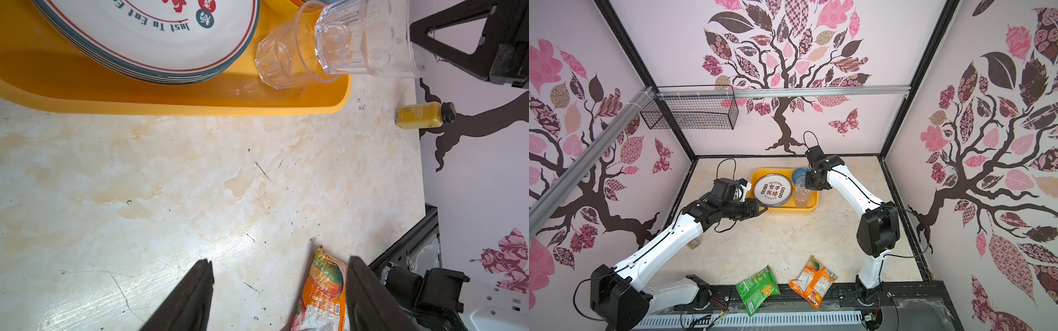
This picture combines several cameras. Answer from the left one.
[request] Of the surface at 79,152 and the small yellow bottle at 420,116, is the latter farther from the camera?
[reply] Yes.
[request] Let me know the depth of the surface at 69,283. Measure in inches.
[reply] It's roughly 8.4 inches from the lens.
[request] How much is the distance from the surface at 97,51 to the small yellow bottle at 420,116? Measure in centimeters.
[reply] It comes to 56.2 centimeters.
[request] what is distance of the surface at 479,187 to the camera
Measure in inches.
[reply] About 23.2 inches.
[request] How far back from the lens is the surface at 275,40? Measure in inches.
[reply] Its depth is about 10.1 inches.
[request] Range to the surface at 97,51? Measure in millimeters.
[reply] Estimated at 171 millimeters.
